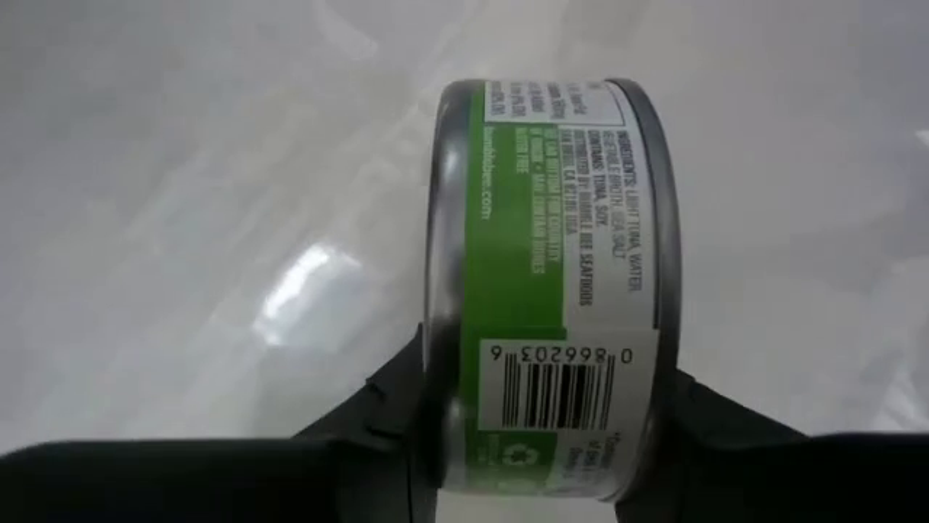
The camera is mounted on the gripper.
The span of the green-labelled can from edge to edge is 37 mm.
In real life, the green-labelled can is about 71 mm long.
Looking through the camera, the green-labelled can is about 66 mm away.
